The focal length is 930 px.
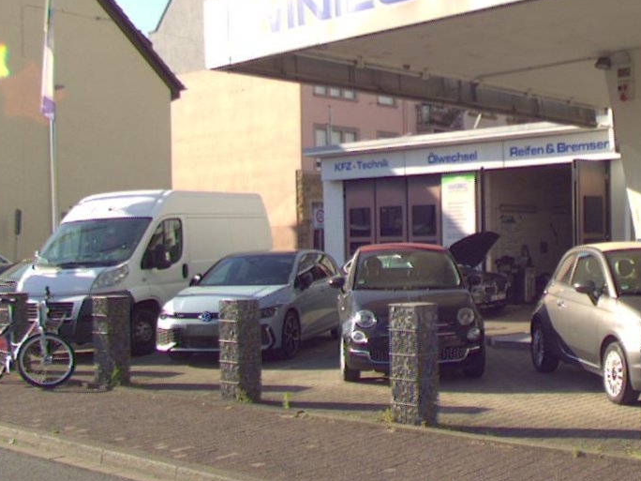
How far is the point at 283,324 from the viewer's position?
12.4m

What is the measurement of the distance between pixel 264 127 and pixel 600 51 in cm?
3166

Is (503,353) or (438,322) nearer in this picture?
(438,322)

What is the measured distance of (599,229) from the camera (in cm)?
1946

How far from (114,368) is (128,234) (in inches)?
195

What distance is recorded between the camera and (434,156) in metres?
22.5

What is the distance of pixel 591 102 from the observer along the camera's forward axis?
54.1 feet

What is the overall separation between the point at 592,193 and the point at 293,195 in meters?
23.7

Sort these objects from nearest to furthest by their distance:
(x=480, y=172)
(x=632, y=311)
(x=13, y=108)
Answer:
1. (x=632, y=311)
2. (x=480, y=172)
3. (x=13, y=108)

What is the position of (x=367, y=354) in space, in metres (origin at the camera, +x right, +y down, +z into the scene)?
(0.52, 1.18, 9.88)

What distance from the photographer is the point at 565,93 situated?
51.1ft

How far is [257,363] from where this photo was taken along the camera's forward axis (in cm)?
943

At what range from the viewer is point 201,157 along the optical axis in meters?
46.5

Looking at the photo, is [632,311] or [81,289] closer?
[632,311]

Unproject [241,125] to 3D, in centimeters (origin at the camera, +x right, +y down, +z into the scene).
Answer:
(-355, -522, 4428)

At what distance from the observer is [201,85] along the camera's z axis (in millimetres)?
46436

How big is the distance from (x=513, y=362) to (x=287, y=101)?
3137 cm

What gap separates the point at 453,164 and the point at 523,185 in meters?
2.66

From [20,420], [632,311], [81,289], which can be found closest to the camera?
[632,311]

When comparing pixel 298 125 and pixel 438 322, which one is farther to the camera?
pixel 298 125

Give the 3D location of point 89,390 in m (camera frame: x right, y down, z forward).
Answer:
(-2.58, 1.66, 10.94)

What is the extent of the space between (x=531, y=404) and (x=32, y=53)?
1112 inches

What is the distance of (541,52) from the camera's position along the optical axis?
40.2 feet
